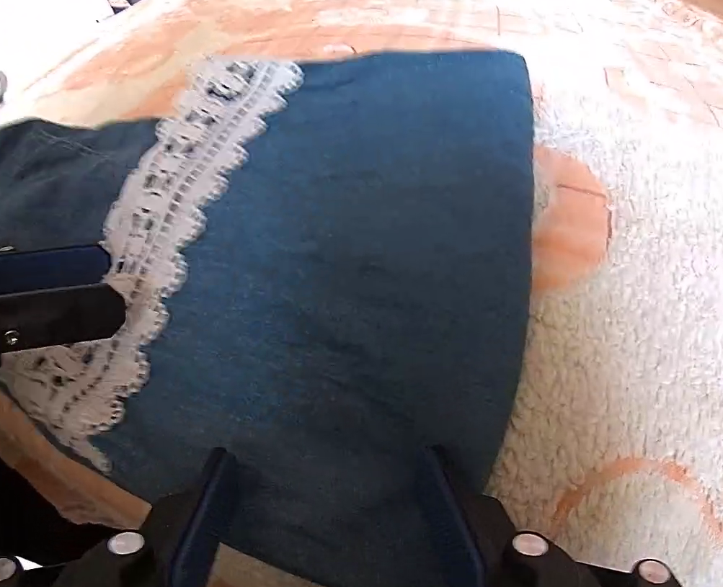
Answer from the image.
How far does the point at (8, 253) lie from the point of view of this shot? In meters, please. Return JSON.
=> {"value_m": 0.131}
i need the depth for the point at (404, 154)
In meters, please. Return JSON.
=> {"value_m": 0.152}
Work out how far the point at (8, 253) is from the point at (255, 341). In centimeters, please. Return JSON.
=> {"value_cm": 10.9}
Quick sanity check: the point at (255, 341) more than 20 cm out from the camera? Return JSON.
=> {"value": false}
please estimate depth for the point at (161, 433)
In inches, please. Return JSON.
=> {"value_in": 4.5}
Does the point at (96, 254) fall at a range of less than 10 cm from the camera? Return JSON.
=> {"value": false}
